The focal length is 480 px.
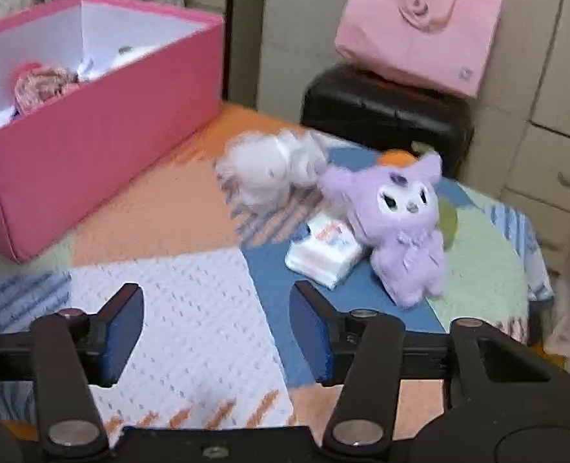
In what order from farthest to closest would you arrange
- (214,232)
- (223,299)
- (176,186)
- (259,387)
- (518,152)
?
(518,152), (176,186), (214,232), (223,299), (259,387)

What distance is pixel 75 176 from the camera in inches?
12.76

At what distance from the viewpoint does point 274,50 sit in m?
1.176

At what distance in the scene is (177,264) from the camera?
1.097ft

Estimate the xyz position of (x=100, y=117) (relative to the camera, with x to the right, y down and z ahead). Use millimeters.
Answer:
(-133, -83, 325)

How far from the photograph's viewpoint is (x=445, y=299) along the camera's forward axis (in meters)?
0.344

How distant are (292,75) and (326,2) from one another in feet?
0.724

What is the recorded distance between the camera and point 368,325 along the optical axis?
0.100 meters

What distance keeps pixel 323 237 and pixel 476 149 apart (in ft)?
3.006

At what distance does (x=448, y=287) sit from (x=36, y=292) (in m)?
0.298

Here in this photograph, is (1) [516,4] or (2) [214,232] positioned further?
(1) [516,4]

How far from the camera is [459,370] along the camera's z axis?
7.9cm

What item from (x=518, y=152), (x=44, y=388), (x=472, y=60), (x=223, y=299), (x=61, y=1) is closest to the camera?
(x=44, y=388)

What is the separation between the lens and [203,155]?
44.9cm

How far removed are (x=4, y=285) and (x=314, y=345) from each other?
263 mm

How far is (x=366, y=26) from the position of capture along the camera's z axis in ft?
3.034

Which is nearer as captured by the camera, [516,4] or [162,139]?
[162,139]

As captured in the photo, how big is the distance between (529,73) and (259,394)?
39.50 inches

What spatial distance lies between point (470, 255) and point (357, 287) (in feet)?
0.387

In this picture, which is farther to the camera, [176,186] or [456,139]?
[456,139]

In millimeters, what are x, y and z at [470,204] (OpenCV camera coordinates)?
(183, -23, 450)

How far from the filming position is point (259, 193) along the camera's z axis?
37.7 cm

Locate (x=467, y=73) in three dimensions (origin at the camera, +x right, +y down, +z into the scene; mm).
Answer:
(370, -300, 873)
